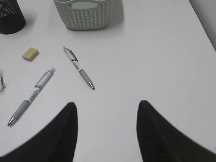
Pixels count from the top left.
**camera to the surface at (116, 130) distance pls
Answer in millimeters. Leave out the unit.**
349

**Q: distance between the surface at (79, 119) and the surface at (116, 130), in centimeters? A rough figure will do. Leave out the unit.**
7

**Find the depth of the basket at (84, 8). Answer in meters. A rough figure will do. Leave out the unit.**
0.45

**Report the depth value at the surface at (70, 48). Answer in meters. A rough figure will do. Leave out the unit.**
0.47

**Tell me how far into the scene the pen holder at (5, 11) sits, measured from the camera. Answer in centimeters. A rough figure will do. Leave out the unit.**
47

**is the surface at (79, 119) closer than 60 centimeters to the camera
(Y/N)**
Y

